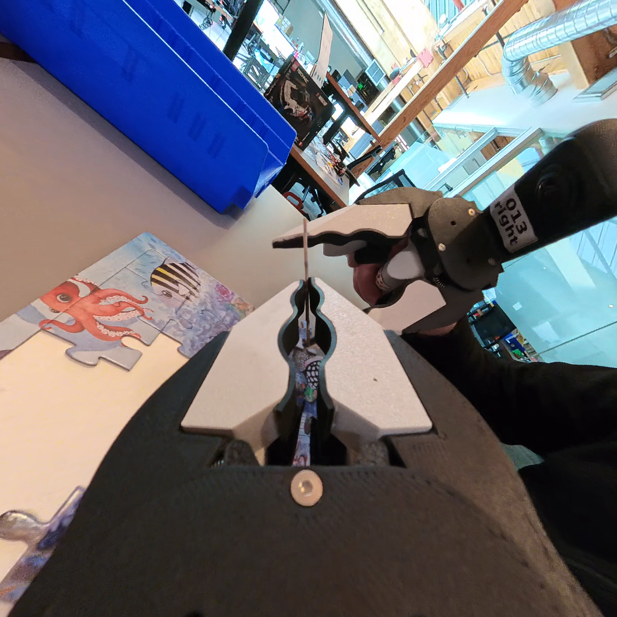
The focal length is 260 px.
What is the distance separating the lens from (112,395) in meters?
0.144

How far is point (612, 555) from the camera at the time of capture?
0.212m

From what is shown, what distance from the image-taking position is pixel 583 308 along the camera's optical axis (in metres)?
3.010

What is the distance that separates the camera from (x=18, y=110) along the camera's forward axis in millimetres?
206

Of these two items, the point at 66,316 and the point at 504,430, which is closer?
the point at 66,316

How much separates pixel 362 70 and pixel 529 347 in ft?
18.192

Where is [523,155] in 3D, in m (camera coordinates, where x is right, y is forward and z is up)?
(3.013, 3.631, 2.148)

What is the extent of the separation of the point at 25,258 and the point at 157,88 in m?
0.204

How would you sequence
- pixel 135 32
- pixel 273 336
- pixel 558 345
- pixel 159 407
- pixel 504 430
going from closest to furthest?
1. pixel 159 407
2. pixel 273 336
3. pixel 135 32
4. pixel 504 430
5. pixel 558 345

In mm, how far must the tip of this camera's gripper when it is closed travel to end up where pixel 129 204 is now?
194

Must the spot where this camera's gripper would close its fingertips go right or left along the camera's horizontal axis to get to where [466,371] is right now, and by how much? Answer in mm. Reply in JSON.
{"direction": "right", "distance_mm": 233}

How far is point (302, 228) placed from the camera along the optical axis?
17.5cm

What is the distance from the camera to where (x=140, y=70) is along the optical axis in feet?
0.783

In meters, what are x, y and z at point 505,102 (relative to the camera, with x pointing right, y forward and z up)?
(2.904, 3.806, 3.022)

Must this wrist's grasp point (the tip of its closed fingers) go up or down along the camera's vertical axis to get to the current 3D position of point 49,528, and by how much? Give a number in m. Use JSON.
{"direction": "down", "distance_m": 0.104}

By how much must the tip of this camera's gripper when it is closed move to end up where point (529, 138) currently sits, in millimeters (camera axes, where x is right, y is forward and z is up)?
(2694, 3010, 2055)

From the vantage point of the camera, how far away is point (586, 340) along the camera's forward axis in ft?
9.534

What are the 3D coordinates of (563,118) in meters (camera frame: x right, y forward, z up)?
(2.790, 2.836, 2.086)

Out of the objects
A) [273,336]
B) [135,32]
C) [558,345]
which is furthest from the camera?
[558,345]

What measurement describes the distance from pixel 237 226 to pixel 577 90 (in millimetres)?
4688

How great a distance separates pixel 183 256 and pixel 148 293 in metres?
0.059

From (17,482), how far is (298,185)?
11.385 ft

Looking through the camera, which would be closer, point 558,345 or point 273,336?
point 273,336

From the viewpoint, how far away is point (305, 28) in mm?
4447

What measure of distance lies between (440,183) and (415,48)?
8.579 feet

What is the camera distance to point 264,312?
0.105m

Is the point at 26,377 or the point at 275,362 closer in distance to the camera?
the point at 275,362
